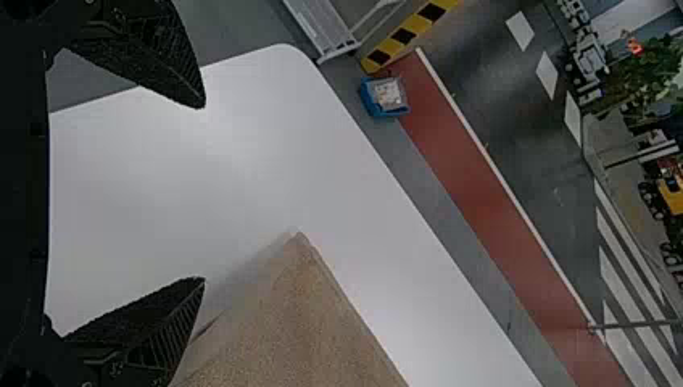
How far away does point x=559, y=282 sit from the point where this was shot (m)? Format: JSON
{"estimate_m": 3.00}
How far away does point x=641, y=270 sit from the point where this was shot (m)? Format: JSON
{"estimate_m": 5.12}
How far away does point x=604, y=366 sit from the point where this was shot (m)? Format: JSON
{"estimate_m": 2.95}
